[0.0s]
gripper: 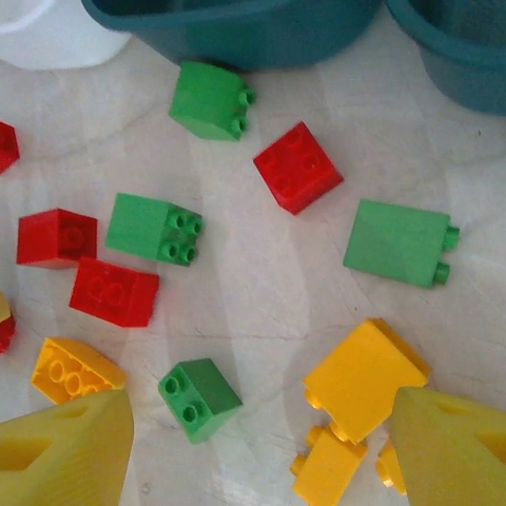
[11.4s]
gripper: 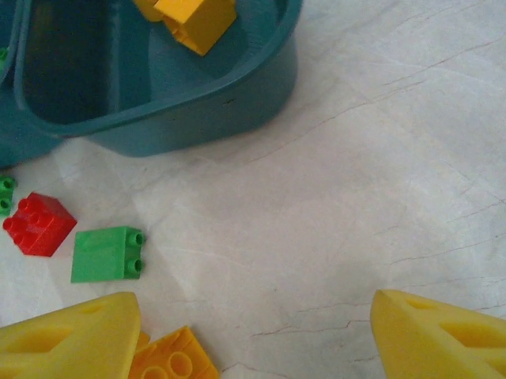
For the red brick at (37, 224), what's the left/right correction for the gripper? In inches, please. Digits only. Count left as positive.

5.4

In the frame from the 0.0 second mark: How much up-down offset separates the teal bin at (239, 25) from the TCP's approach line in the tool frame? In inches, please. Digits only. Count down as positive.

-3.3

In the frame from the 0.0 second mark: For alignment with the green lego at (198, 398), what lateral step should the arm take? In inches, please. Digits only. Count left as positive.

1.1

